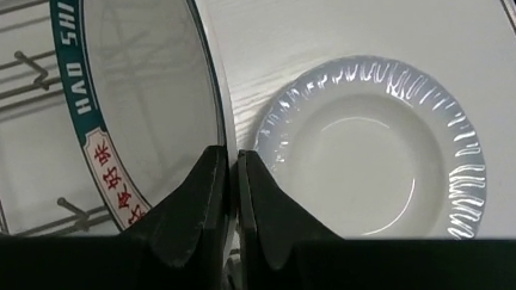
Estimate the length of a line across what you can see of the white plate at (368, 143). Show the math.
Physical size ≈ 17.5 cm
Edge pixels: (255, 145), (480, 148)
Size in pixels = √((480 - 255)² + (148 - 145)²) = 225 px
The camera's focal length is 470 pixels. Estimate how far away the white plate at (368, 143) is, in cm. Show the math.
Depth = focal length × physical size / size in pixels = 470 × 17.5 / 225 = 36.6 cm
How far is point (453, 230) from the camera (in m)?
0.359
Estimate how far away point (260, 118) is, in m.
0.374
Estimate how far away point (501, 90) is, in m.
0.404
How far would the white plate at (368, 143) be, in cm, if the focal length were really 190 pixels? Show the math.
Depth = focal length × physical size / size in pixels = 190 × 17.5 / 225 = 14.8 cm
